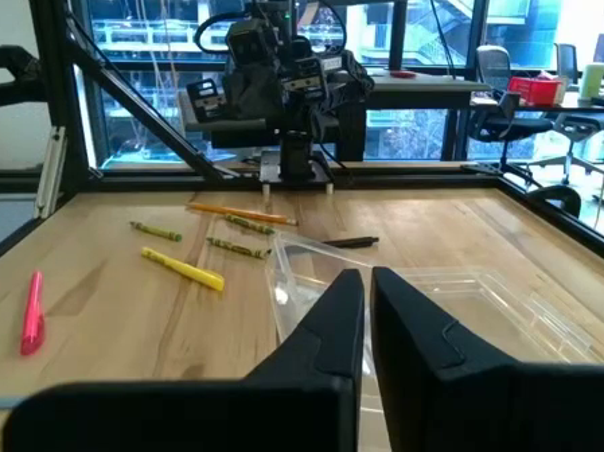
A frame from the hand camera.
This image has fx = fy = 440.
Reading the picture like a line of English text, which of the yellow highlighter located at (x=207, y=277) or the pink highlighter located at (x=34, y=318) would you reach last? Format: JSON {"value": "the yellow highlighter"}
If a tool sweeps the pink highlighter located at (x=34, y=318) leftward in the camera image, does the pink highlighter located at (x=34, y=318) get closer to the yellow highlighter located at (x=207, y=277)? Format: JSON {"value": "no"}
